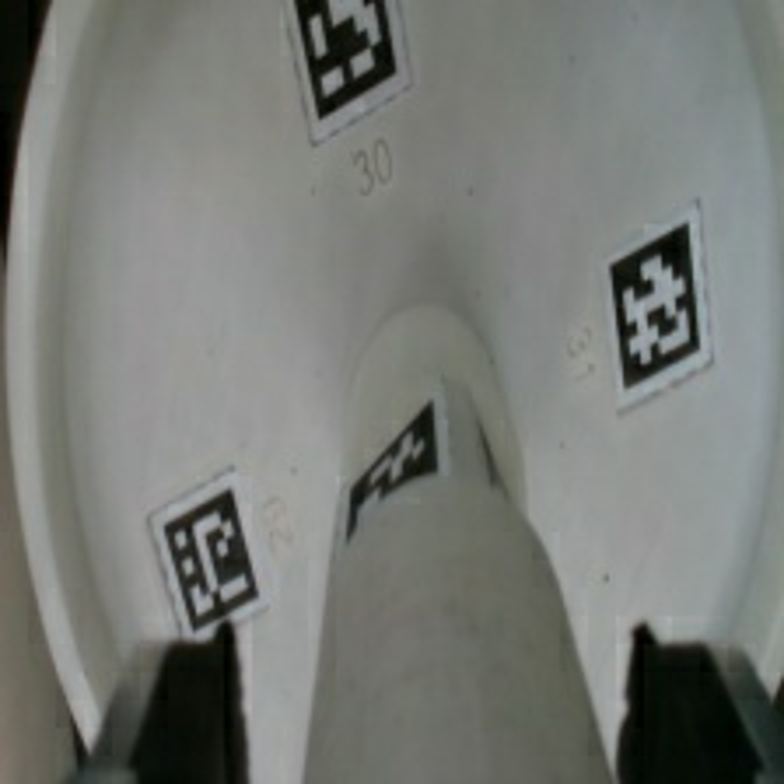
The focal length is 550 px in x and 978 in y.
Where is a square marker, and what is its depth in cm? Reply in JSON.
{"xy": [348, 50], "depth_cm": 12.9}
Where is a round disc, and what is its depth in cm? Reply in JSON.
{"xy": [141, 334], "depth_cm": 14.0}
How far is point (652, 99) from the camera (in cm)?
13.0
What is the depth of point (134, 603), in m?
0.153
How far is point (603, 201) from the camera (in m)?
0.134
